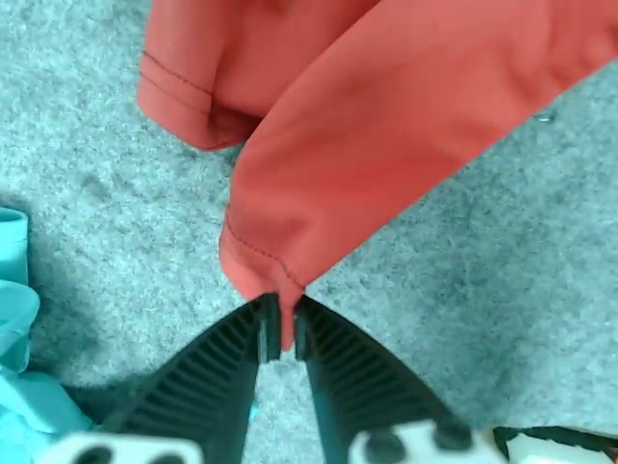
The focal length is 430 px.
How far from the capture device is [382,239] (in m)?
0.19

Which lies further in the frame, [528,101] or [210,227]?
[210,227]

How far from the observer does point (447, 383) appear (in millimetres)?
219

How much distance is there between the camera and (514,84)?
0.16m

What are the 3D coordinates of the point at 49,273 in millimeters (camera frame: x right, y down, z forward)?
(-121, 19, 205)

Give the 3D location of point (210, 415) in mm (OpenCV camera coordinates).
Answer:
(-19, 36, 86)

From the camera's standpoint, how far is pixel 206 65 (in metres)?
0.15

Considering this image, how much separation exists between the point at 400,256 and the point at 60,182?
0.501ft

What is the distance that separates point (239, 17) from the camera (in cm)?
15.2

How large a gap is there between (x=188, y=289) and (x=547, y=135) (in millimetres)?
169

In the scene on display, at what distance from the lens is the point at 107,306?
8.28 inches

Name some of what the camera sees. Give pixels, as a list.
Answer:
- red shirt (386, 127)

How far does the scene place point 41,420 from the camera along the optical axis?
162 mm

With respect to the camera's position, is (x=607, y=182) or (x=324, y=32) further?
(x=607, y=182)

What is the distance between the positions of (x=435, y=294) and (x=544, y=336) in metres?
0.06

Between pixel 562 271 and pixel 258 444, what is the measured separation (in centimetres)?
17.5

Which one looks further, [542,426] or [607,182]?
[542,426]

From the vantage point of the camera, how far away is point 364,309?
8.10 inches
